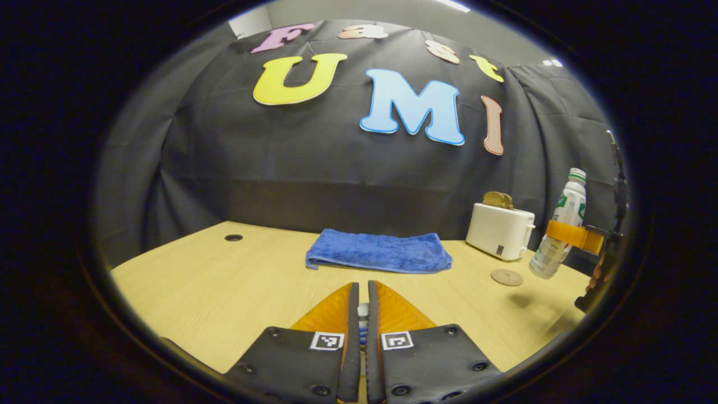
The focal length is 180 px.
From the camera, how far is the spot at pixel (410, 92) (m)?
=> 0.503 metres.
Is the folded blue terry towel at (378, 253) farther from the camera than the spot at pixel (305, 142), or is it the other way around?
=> My answer is the spot at pixel (305, 142).
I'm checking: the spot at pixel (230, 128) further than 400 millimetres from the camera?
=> yes
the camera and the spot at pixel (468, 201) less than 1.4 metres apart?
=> yes
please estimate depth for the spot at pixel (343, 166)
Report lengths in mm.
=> The camera is 537 millimetres from the spot at pixel (343, 166).
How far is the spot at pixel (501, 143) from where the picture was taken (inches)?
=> 21.7 inches, roughly.
